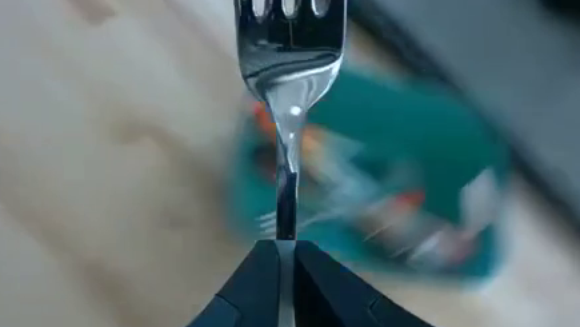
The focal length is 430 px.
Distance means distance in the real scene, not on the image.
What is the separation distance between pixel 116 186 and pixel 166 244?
5.7 centimetres

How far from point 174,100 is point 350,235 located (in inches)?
7.22

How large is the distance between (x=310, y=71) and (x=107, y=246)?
0.241 meters

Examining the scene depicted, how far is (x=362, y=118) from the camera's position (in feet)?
1.265

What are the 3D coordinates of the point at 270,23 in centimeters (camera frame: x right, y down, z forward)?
(-0.5, -3.5, 11.3)

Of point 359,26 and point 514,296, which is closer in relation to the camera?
point 514,296

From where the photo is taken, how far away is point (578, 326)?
0.418 m

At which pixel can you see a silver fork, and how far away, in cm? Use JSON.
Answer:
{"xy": [291, 35], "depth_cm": 11.3}

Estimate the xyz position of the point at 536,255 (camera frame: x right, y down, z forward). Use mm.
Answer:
(236, 89, 433)

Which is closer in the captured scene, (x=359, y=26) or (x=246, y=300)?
(x=246, y=300)

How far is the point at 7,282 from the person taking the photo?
0.265 m

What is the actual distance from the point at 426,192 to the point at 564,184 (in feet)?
0.550

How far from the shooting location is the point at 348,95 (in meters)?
0.362

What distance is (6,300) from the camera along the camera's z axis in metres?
0.261

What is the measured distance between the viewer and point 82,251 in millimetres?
289

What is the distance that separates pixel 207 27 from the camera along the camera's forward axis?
0.400 meters

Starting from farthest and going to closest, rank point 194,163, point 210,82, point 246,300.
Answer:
point 210,82 → point 194,163 → point 246,300

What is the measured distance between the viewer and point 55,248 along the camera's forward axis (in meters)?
0.284
